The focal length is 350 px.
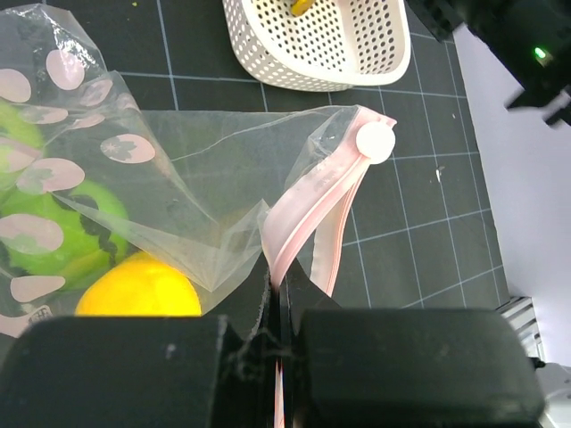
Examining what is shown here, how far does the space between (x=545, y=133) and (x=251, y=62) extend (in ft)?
1.79

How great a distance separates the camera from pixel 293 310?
0.08m

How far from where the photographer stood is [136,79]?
0.35m

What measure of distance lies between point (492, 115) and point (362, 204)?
1.288 feet

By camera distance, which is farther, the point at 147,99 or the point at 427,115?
the point at 427,115

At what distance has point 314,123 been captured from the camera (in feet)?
1.48

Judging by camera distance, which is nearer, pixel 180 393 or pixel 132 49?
pixel 180 393

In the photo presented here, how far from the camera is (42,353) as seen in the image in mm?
32

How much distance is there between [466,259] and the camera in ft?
1.96

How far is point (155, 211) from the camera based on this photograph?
32.9 centimetres

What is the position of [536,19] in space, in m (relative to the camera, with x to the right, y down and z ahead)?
(0.153, -0.121, 0.212)

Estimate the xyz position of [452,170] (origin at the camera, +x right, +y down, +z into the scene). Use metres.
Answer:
(0.290, -0.079, 0.607)

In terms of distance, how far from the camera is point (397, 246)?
0.51m

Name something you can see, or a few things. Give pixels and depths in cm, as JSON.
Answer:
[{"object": "pinkish zipper", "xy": [308, 209], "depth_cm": 11.1}]

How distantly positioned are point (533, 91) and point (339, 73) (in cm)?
19.7

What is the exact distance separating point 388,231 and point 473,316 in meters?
0.49

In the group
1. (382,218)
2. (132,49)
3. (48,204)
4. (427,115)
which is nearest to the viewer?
(48,204)

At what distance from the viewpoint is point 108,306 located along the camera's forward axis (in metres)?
0.20
